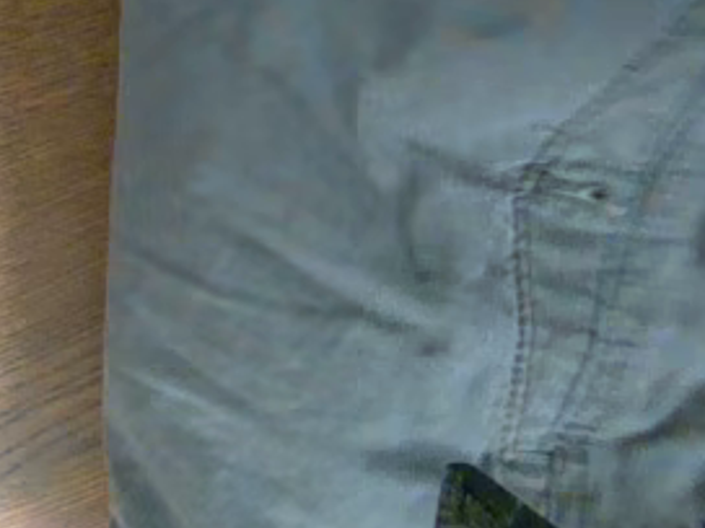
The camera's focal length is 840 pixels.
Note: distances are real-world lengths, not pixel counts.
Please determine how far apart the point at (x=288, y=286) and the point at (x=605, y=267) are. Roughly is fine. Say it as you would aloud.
four inches
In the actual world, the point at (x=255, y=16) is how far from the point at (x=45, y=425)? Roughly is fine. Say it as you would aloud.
five inches
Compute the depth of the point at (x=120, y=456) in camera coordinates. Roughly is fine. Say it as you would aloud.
nine inches
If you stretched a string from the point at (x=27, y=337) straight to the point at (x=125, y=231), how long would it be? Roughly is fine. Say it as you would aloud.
two inches
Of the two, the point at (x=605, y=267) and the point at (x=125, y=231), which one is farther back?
the point at (x=605, y=267)
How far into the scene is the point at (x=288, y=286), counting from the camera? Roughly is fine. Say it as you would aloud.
nine inches
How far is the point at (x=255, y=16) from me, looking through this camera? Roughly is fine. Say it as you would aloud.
eight inches
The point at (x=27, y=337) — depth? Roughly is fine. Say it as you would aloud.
nine inches
